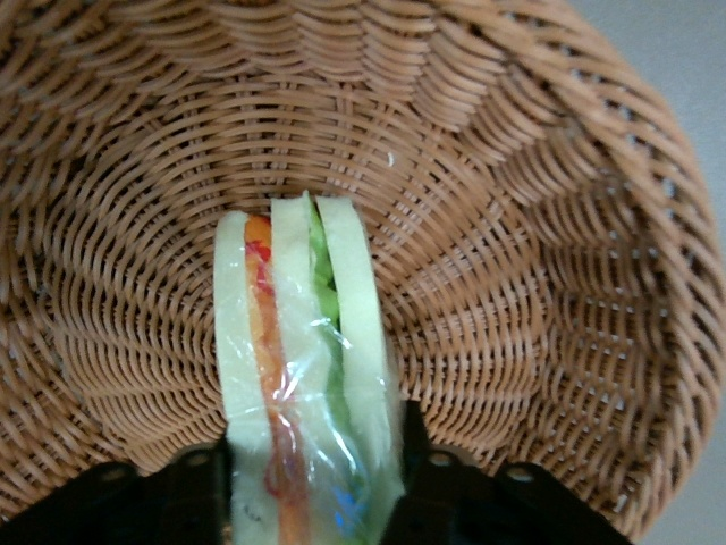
For the spot at pixel column 473, row 137 and the spot at pixel column 530, row 379, whose distance to the camera is larger?
Answer: spot at pixel column 530, row 379
Estimate the distance from the camera to the spot at pixel column 522, row 204. I need it in cm. Leave out the unit.
Answer: 15.8
So how far away from us is the spot at pixel column 217, row 144 in this picture? I need it in cm. Leave out the unit.
Answer: 15.6
I'd like the distance from the camera to the spot at pixel column 702, row 371. I need it in cm. Leave out the unit.
Answer: 13.5
Say the depth of the spot at pixel column 408, row 516. I need it in cm. Leave out the unit.
Answer: 8.7
Depth to the spot at pixel column 477, row 77, please. I need it in cm. Leave out the unit.
Answer: 11.9
